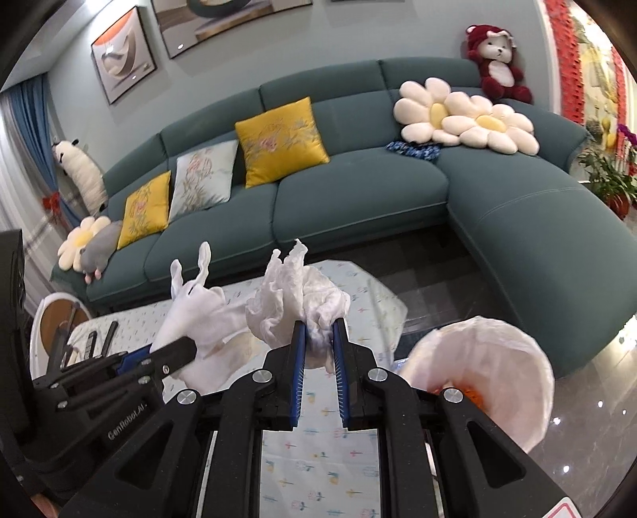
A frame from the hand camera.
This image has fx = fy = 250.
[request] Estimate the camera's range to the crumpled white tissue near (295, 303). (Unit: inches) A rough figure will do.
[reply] 5
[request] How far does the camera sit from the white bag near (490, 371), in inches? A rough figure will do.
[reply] 14
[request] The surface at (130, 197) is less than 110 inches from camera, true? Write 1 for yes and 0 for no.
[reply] 1
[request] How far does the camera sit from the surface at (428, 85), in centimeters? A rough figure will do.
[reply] 101
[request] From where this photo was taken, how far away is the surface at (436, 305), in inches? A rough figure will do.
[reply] 35
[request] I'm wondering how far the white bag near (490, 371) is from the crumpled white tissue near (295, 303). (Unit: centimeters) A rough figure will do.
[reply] 43
